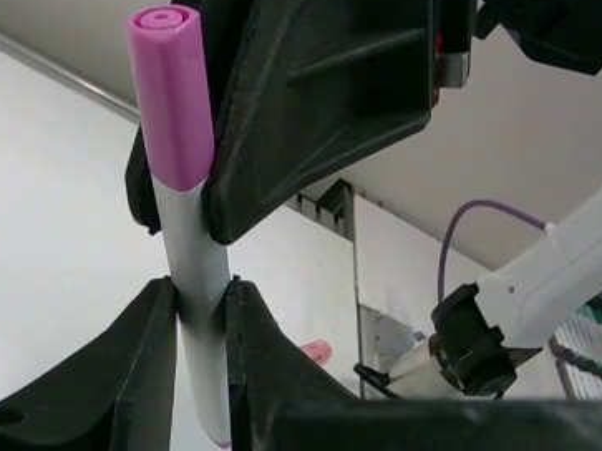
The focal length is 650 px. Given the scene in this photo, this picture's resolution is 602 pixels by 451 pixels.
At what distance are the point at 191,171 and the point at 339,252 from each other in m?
0.692

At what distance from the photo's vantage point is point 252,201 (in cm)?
13.0

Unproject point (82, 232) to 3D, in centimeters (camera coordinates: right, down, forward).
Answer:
(-20.2, 0.7, 58.3)

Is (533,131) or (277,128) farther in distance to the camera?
(533,131)

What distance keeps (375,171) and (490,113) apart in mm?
161

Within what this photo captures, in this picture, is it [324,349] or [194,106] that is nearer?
[194,106]

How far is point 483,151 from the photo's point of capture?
87.2 cm

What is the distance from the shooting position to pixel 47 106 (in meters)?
0.658

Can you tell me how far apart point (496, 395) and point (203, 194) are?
53.0 cm

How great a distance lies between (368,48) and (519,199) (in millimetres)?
821

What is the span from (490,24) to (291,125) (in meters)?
0.154

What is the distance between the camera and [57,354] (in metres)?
0.493

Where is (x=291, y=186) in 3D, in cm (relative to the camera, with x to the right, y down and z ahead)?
(-0.2, -0.9, 14.2)

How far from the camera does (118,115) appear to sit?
0.731m

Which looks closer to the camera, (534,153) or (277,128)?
(277,128)

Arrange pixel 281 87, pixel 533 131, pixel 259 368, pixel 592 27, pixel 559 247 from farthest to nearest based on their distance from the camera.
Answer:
pixel 533 131, pixel 559 247, pixel 592 27, pixel 281 87, pixel 259 368

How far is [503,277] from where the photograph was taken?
1.883ft

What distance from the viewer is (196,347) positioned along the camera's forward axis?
14.6 centimetres

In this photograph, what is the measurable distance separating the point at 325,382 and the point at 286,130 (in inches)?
2.52

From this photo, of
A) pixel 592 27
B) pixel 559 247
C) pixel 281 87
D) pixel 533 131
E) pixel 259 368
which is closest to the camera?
pixel 259 368

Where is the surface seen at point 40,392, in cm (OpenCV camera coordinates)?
(-3.3, 2.1, 8.0)

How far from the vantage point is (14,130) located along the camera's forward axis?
1.998 ft

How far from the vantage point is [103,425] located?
0.221 ft
